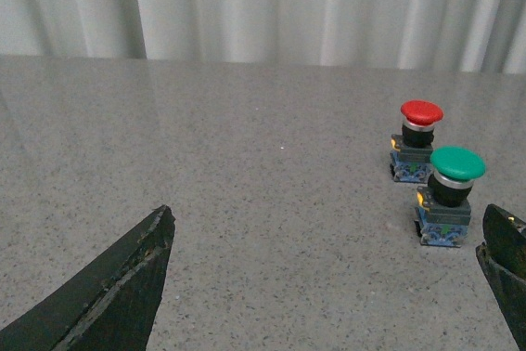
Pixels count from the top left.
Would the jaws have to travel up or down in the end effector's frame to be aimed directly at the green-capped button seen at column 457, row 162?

down

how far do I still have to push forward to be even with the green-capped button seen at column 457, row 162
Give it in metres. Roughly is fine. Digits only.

0.14

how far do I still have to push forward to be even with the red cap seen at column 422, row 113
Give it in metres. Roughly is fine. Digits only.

0.22

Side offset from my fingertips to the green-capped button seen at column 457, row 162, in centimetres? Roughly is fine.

11 to the right

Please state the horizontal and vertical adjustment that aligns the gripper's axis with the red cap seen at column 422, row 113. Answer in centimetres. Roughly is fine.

11 to the right, 8 down

